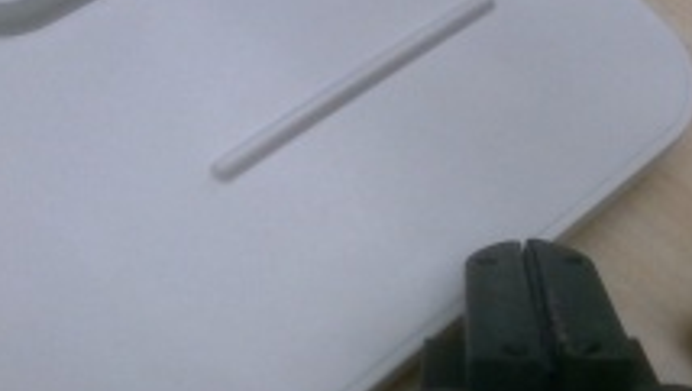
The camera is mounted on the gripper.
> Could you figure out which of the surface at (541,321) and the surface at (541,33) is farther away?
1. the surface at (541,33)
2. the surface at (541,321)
1.
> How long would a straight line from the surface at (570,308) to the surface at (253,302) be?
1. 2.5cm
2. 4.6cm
2.
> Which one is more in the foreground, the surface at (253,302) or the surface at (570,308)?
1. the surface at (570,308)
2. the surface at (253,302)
1.
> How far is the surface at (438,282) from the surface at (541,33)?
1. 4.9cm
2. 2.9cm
1.
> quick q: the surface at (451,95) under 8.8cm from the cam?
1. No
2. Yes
1.
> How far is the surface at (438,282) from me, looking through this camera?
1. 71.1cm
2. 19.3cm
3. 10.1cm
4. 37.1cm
3.
